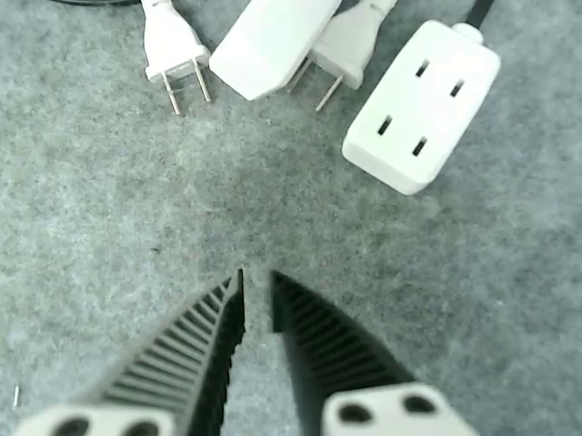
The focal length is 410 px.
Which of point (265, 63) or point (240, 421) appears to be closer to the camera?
point (265, 63)

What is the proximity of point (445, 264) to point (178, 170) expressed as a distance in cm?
8.5

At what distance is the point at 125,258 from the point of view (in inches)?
5.25

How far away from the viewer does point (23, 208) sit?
5.44 inches

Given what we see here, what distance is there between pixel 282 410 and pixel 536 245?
0.09 meters

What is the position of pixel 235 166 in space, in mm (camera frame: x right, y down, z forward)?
(-14, -15, 129)

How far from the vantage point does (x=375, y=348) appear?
89 millimetres

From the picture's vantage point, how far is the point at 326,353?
8.8 centimetres

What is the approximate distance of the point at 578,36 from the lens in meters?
0.12

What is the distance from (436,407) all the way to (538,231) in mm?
70

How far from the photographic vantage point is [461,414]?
0.383 feet

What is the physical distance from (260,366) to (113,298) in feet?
0.17

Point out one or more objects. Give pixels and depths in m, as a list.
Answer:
- outlet block (420, 108): 0.102 m
- loose plug (170, 41): 0.118 m

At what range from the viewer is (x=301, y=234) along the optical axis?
0.411ft

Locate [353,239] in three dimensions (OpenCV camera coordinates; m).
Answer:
(0.021, 0.008, 0.123)

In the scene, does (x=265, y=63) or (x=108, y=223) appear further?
(x=108, y=223)

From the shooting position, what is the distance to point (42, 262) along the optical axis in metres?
0.14
